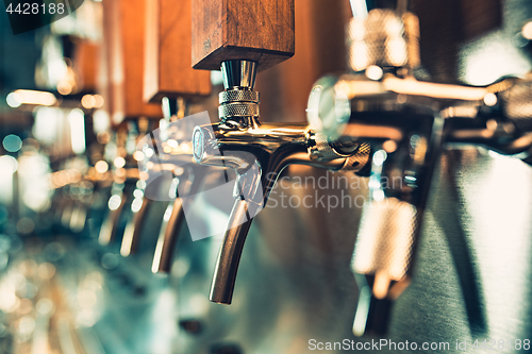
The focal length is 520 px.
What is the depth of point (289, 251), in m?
0.51
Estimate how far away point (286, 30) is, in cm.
34.9
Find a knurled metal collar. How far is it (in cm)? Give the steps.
Pixel: (238, 96)
Edges: (219, 96), (259, 96)
Apparent span = 259 - 219 = 40 px
Real span ~ 2.6 cm
Depth = focal length * real span / apparent span = 520 * 2.6 / 40 = 33.8 cm
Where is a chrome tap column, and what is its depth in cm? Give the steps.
Pixel: (256, 161)
Edges: (229, 303), (254, 65)
Apparent span = sqrt((254 - 229)**2 + (303 - 65)**2) = 239 px
Real span ~ 15.3 cm
Depth = focal length * real span / apparent span = 520 * 15.3 / 239 = 33.3 cm
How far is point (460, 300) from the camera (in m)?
0.35
